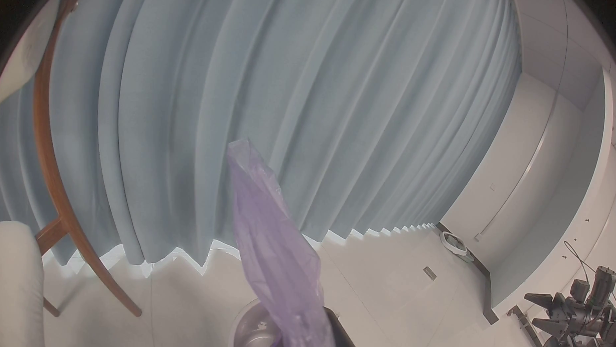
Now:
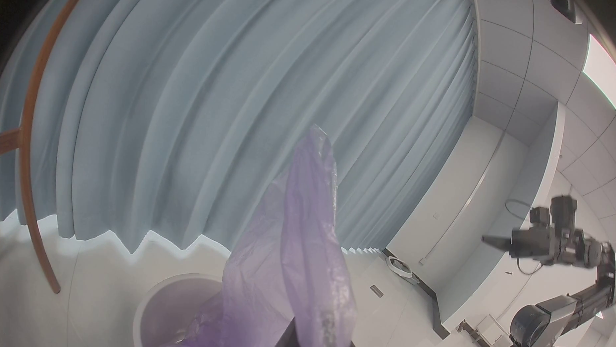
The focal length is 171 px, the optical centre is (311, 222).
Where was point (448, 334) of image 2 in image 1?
[497, 319]
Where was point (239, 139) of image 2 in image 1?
[286, 146]
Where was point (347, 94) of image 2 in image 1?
[392, 73]
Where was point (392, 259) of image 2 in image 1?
[446, 234]
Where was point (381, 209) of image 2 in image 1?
[434, 185]
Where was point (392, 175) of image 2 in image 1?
[446, 149]
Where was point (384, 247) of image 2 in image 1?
[438, 222]
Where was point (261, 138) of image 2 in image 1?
[307, 140]
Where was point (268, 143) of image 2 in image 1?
[316, 145]
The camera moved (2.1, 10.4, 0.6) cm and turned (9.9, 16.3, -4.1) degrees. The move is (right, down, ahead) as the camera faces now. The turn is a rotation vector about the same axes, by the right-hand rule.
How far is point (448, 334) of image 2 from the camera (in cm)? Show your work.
In image 1: (497, 319)
Lens distortion: too large to triangulate
Depth by eye ≈ 106.1 cm
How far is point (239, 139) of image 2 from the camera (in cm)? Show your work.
In image 1: (286, 146)
Lens distortion: too large to triangulate
Depth by eye ≈ 48.6 cm
